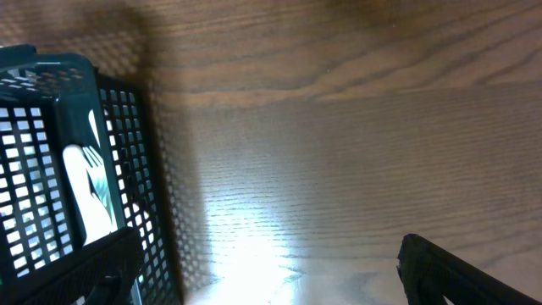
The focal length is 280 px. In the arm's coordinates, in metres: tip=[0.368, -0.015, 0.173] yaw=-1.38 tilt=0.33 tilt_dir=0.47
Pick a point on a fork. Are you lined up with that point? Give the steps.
Fork: pixel (95, 165)
Going straight down, the gripper lands at: (286, 165)
Error right in the image: about -0.199 m
Error up in the image: about -0.004 m
Image right, in the arm's axes = (cos(yaw), sin(yaw)) = (cos(-1.38), sin(-1.38)) = (0.190, -0.982)
Image up, in the arm's axes = (-sin(yaw), cos(yaw)) = (0.982, 0.190)
Move = error right * image right + error up * image up = -0.199 * (0.190, -0.982) + (-0.004) * (0.982, 0.190) = (-0.042, 0.195) m
Target = tip + move = (0.368, -0.015) + (-0.042, 0.195) = (0.326, 0.180) m
Length of the move = sqrt((-0.042)^2 + 0.195^2) = 0.199 m
Lined up (within 0.02 m)? 0.199 >= 0.02, so no
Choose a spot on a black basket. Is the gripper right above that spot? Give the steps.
Black basket: pixel (53, 87)
Going straight down, the gripper lands at: (286, 165)
Error right in the image: about -0.218 m
Error up in the image: about 0.074 m
Image right, in the arm's axes = (cos(yaw), sin(yaw)) = (cos(-1.38), sin(-1.38)) = (0.190, -0.982)
Image up, in the arm's axes = (-sin(yaw), cos(yaw)) = (0.982, 0.190)
Move = error right * image right + error up * image up = -0.218 * (0.190, -0.982) + 0.074 * (0.982, 0.190) = (0.031, 0.228) m
Target = tip + move = (0.368, -0.015) + (0.031, 0.228) = (0.399, 0.213) m
Length of the move = sqrt(0.031^2 + 0.228^2) = 0.230 m
Lined up (within 0.02 m)? 0.230 >= 0.02, so no
